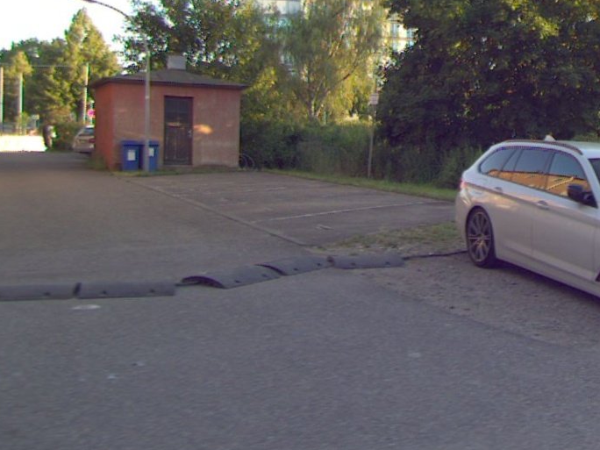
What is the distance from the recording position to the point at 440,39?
2757cm

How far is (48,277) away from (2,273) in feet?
1.67

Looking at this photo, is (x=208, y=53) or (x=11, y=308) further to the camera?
(x=208, y=53)

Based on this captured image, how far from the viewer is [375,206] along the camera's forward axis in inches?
601

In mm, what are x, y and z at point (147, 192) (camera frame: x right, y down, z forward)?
(-3018, -674, 18768)

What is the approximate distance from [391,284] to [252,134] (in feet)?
100

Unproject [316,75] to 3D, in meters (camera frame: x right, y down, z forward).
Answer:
(0.88, -7.34, 44.78)

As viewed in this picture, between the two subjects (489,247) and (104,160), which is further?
(104,160)

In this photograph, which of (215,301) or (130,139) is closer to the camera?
(215,301)

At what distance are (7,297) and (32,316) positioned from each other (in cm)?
81

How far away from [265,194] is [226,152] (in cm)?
1380

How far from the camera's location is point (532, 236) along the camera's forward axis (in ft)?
27.8

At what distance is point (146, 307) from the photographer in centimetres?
759

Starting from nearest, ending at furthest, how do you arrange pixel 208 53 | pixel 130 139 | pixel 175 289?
pixel 175 289 < pixel 130 139 < pixel 208 53

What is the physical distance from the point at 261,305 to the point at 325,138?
3207 centimetres

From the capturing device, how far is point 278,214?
1422 centimetres

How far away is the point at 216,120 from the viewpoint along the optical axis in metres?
31.2

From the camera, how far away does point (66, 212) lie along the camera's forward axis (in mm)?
15132

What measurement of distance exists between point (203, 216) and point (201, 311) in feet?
22.5

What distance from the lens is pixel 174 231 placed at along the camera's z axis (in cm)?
1223

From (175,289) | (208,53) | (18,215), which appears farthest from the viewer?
(208,53)

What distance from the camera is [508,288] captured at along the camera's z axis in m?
8.32

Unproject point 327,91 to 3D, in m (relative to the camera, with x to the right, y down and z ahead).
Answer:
(1.67, -7.50, 50.88)
